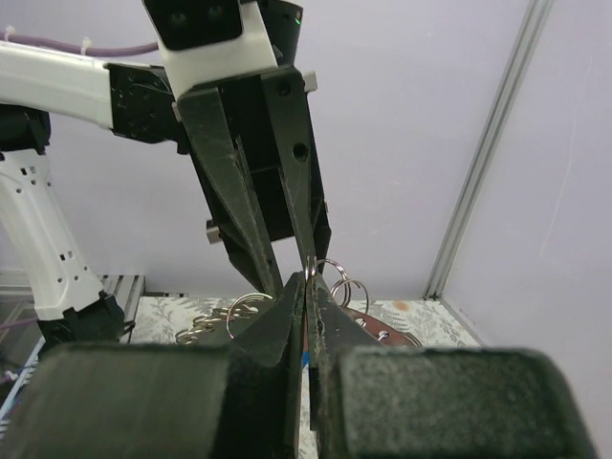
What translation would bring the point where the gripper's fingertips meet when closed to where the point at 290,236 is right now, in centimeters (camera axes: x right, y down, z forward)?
(-1.2, -1.7, 9.1)

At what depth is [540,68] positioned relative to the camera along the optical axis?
2.428ft

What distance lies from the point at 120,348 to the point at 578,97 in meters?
0.843

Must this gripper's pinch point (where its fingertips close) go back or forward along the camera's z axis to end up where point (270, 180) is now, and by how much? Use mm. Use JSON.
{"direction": "forward", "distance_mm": 69}

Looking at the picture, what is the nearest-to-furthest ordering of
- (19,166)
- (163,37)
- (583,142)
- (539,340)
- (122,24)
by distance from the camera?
(163,37) < (19,166) < (122,24) < (583,142) < (539,340)

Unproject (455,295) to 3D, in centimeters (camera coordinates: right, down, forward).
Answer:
(37.2, 15.6, 94.9)

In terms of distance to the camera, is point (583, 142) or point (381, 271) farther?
point (381, 271)

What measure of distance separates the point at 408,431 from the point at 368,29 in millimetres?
793

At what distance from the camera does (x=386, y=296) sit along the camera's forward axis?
99.7cm

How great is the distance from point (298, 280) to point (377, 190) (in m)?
0.746

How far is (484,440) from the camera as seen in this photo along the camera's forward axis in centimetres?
2.9

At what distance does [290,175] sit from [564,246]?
67.9 centimetres

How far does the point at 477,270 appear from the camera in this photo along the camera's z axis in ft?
2.884

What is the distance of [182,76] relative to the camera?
180mm

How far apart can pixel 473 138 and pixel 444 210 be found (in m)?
0.182

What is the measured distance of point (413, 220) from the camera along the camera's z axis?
91.4 cm

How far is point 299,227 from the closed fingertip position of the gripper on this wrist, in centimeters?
4.2

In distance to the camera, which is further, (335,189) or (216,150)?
(335,189)

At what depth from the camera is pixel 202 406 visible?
1.22 inches

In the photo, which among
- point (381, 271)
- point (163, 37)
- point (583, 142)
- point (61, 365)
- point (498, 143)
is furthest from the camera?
point (381, 271)

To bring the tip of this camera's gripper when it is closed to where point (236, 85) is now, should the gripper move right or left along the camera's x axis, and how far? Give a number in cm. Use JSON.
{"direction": "left", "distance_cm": 3.5}

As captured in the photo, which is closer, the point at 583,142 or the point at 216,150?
the point at 216,150

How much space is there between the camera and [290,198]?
188mm

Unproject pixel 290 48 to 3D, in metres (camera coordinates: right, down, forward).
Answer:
(-0.013, -0.130, 0.261)

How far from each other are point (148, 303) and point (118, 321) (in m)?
0.243

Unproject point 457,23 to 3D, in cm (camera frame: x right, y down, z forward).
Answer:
(29.5, -41.9, 73.8)

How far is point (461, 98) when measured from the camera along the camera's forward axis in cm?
80.8
